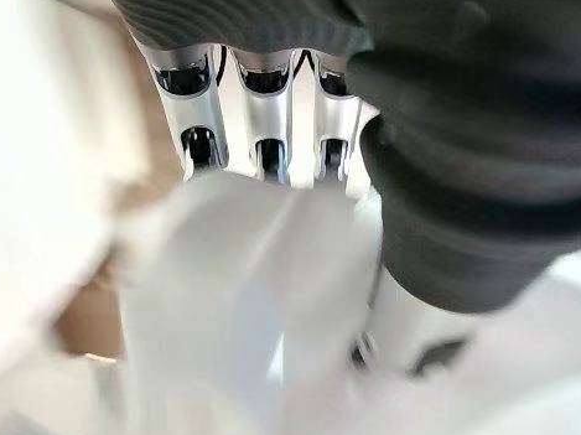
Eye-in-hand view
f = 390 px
Looking at this photo, is pixel (354, 325) or pixel (457, 236) farther from where the picture was taken? Reply in plain English.

From the camera's viewpoint, the farther of pixel (354, 325) and pixel (457, 236) is pixel (354, 325).

Is the gap between the camera and pixel (379, 310) smaller than 0.3 metres?

yes

For pixel (424, 133) and pixel (185, 58), which is farther from the camera? Reply in plain English.

Of pixel (424, 133) and pixel (185, 58), the one with the larger depth is pixel (185, 58).

how far away is pixel (450, 293) from the camera in this shot
Reply in plain English.

Measured from the camera, pixel (450, 293) is 0.096 metres away.

Tell me the distance between the camera and pixel (529, 250). Reply in plain English.

In camera coordinates, pixel (529, 250) has a depth of 0.069 metres.

